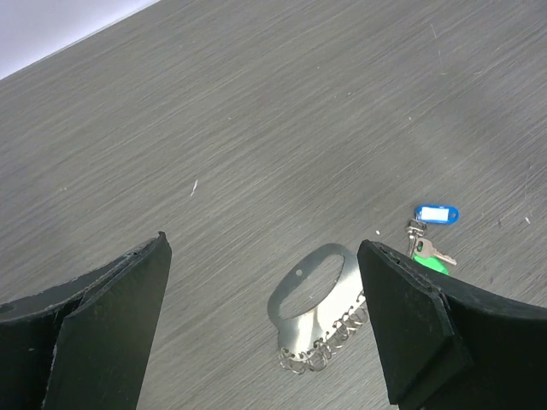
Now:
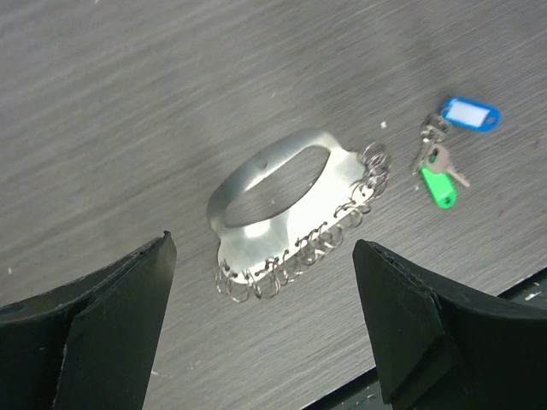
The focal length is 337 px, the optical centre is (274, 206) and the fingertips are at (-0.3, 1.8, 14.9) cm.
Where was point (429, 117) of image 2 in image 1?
[409, 221]
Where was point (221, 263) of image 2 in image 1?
[281, 347]
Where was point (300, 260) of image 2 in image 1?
[338, 337]
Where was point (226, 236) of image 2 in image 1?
[282, 326]
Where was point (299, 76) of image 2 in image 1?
[314, 212]
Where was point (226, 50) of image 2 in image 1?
[266, 206]
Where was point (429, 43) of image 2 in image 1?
[395, 175]
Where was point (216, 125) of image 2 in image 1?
[266, 252]
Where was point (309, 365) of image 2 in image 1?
out of view
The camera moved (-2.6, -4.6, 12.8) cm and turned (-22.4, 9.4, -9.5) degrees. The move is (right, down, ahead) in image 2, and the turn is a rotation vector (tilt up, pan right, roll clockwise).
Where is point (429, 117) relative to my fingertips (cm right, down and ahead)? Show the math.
Match in image 1: (409, 221)
Lens distortion: small
Without the rotation = (409, 221) rotated by (22.4, -9.4, 9.5) degrees = (360, 106)
Parallax in x = 360 - 429 = -69 px
Pixels from centre = 360 - 274 = 86 px
Depth = (focal length * move right - pixels from centre * move ahead) / parallax = (337 * (-2.6) - 86 * 12.8) / (-69) = (-876.2 - 1100.8) / (-69) = -1977 / (-69) = 28.7 cm
Right of the camera: about 13.4 cm
Down from the camera: about -7.7 cm
From the fingertips = (right, down, depth) - fingertips = (13.4, -7.7, 28.7) - (-0.3, 1.8, 14.9) = (13.7, -9.5, 13.8) cm
Between the fingers? no
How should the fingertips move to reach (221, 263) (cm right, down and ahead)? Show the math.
Match in image 1: (281, 347)
Lens distortion: small
Without the rotation = (281, 347) rotated by (22.4, -9.4, 9.5) degrees = (215, 204)
Parallax in y = 204 - 263 = -59 px
Pixels from centre = 204 - 206 = -2 px
Depth = (focal length * move down - pixels from centre * move ahead) / parallax = (337 * (-4.6) - (-2) * 12.8) / (-59) = (-1550.2 - (-25.6)) / (-59) = -1524.6 / (-59) = 25.8 cm
Right of the camera = (x - centre x) * depth / focal length = (221 - 274) * 25.8 / 337 = -4.1 cm
Down from the camera = (y - centre y) * depth / focal length = (263 - 206) * 25.8 / 337 = 4.4 cm
From the fingertips = (right, down, depth) - fingertips = (-4.1, 4.4, 25.8) - (-0.3, 1.8, 14.9) = (-3.8, 2.6, 10.9) cm
Between the fingers? no
